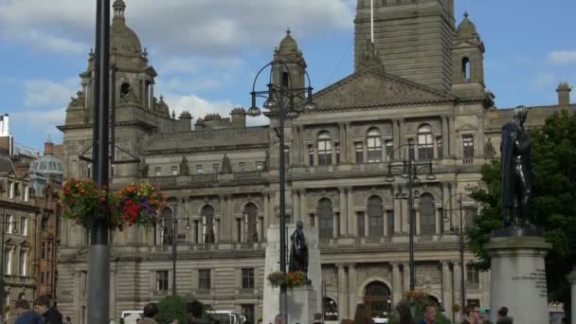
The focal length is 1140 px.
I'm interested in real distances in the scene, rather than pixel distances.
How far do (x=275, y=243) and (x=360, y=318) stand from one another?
40928mm

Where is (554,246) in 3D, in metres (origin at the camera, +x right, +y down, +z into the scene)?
(12.47, 3.96, 53.38)

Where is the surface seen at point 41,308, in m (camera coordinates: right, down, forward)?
(-4.25, 2.52, 19.69)

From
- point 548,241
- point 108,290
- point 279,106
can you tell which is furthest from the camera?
point 548,241

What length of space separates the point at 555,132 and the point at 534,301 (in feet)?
105

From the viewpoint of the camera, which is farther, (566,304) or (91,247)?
(566,304)

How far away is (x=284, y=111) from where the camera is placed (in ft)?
151

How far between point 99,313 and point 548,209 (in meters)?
39.8

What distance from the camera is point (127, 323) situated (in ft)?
230

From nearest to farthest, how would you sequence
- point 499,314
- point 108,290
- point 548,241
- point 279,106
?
point 108,290, point 499,314, point 279,106, point 548,241

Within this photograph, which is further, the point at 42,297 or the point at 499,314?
the point at 499,314

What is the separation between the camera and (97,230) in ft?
62.0

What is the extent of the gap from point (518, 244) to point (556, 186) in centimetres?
2941

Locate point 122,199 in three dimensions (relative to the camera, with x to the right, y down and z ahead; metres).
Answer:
(-2.90, 0.66, 20.06)

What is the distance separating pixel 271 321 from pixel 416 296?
15547mm

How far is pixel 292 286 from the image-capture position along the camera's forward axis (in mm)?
44469

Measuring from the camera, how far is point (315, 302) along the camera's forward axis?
48.3 metres

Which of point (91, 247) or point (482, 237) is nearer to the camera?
point (91, 247)

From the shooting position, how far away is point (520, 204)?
26531 mm

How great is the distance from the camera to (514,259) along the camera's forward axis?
26000 millimetres

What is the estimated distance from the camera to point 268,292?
54250mm

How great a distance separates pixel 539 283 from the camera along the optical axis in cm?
2611

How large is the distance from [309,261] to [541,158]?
39.8 ft
